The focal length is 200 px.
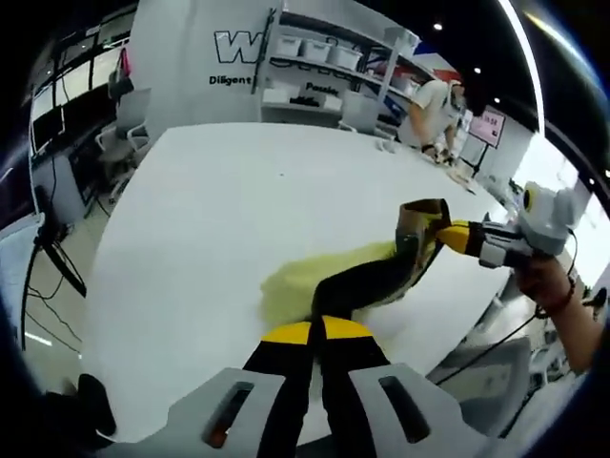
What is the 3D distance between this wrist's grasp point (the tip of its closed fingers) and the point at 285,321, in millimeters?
166

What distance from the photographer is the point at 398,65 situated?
2.258 m

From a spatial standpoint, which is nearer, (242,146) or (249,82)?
(242,146)

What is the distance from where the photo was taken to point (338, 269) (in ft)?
1.126

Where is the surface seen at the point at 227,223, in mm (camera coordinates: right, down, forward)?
(-166, -10, 384)

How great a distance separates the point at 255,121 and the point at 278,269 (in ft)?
3.360

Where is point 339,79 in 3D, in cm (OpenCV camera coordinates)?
(44.2, -218.8, 235.5)

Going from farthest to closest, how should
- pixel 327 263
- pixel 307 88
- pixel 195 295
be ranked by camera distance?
pixel 307 88
pixel 327 263
pixel 195 295

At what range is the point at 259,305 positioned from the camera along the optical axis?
279 millimetres

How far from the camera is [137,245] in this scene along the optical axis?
285mm

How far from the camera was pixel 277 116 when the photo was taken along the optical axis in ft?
7.515

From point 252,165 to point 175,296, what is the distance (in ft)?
1.453

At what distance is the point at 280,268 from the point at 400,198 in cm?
49.5

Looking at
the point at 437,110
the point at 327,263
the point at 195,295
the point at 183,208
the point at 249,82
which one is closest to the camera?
the point at 195,295

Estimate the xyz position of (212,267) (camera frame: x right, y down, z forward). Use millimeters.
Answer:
(-162, 64, 305)

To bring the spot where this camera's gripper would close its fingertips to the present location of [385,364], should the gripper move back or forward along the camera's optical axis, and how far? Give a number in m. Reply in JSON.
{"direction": "back", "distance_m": 0.064}

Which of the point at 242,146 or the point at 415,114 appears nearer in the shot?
the point at 242,146

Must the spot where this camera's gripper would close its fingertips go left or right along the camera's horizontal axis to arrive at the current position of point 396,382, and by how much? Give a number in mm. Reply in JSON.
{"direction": "right", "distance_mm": 33}

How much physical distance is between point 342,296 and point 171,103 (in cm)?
271.4

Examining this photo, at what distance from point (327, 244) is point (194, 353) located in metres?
0.308

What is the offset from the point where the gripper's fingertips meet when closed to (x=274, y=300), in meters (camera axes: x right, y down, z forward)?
(-0.049, 0.056, 0.162)

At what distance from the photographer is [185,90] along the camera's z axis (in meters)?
1.629

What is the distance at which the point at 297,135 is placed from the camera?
0.894 metres

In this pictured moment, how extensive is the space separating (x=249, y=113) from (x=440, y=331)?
1257 mm

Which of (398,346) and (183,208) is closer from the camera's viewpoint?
(398,346)

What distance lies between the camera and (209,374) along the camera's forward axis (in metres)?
0.186

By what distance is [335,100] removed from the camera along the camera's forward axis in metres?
2.089
